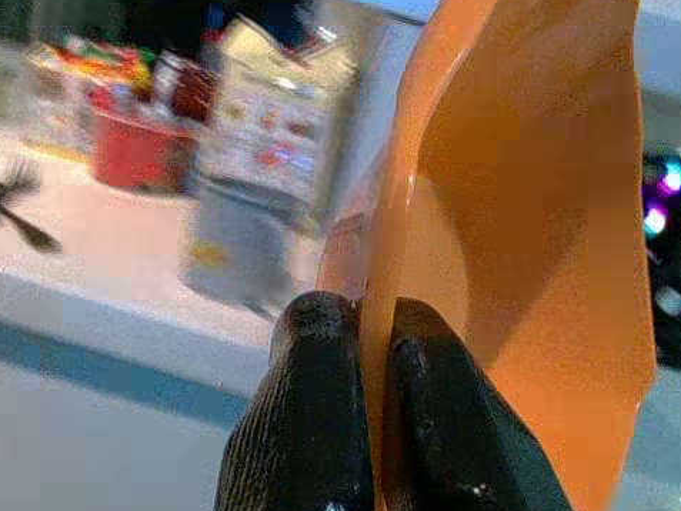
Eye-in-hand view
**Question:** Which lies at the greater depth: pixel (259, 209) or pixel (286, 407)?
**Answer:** Pixel (259, 209).

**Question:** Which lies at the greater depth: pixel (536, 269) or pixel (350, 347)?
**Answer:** Pixel (536, 269).

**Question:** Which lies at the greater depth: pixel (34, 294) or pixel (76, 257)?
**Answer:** Pixel (76, 257).

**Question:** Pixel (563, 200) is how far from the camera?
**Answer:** About 18.9 centimetres.

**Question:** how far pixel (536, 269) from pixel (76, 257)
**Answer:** About 34.9 centimetres.

